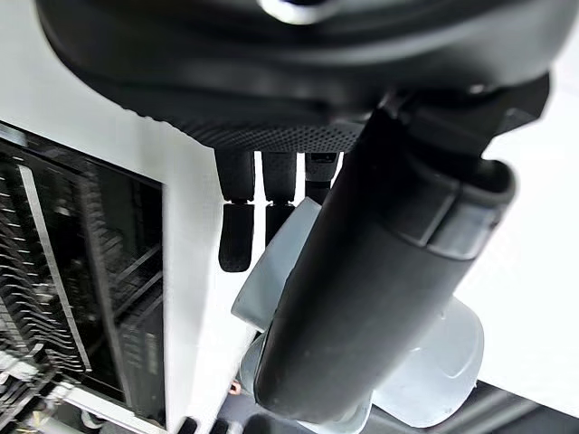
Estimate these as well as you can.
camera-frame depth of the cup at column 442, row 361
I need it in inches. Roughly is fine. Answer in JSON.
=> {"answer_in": 6}
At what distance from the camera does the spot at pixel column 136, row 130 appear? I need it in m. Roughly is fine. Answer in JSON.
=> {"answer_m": 0.18}
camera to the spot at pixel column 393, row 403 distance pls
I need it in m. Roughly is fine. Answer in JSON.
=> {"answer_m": 0.14}
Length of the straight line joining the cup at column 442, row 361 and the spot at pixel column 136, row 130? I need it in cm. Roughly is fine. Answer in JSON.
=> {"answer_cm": 23}
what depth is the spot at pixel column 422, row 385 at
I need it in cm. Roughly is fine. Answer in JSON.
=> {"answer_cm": 14}
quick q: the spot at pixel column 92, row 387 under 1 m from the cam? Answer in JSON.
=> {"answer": true}
